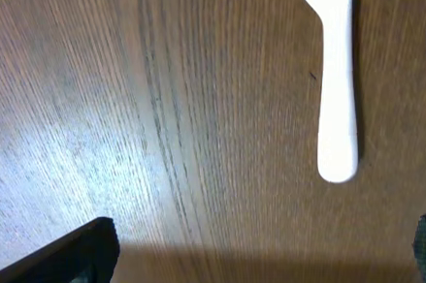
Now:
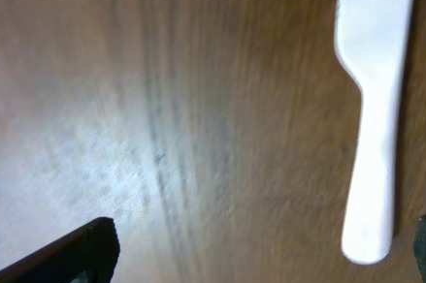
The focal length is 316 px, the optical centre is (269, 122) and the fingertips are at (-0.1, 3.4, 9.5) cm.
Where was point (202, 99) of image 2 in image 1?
[190, 40]
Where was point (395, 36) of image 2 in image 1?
out of view
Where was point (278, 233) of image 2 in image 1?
[262, 164]
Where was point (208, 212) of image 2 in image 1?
[200, 149]
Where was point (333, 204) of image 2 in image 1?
[307, 132]
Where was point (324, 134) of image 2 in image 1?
[294, 66]
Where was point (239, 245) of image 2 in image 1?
[229, 180]
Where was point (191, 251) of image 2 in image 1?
[188, 190]
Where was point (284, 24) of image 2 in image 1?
out of view
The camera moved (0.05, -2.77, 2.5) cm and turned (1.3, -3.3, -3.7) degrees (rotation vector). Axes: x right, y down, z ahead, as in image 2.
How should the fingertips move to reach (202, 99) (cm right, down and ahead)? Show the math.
Match in image 1: (190, 40)
Lens distortion: small
Corrected for the turn = (190, 40) rotated by (-1.3, 3.3, 3.7) degrees = (215, 44)
Disparity in y = 44 − 99 = -55 px
Pixels from centre = 44 − 122 = -78 px
Depth = (focal length × move down − pixels from centre × move ahead) / disparity = (316 × (-2.77) − (-78) × 2.5) / (-55) = (-875.32 − (-195)) / (-55) = -680.32 / (-55) = 12.4 cm
Right of the camera = (x − centre x) × depth / focal length = (202 − 269) × 12.4 / 316 = -2.6 cm
Down from the camera = (y − centre y) × depth / focal length = (99 − 122) × 12.4 / 316 = -0.9 cm
From the fingertips = (right, down, depth) − fingertips = (-2.6, -0.9, 12.4) − (-0.1, 3.4, 9.5) = (-2.5, -4.3, 2.9) cm
Between the fingers? no
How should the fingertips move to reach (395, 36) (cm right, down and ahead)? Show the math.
Match in image 1: out of view, so can't triangulate
Depth by eye ≈ 10.4 cm
Right of the camera = (x − centre x) × depth / focal length = (395 − 269) × 10.4 / 316 = 4.1 cm
Down from the camera = (y − centre y) × depth / focal length = (36 − 122) × 10.4 / 316 = -2.8 cm
From the fingertips = (right, down, depth) − fingertips = (4.1, -2.8, 10.4) − (-0.1, 3.4, 9.5) = (4.2, -6.2, 0.9) cm
Between the fingers? no
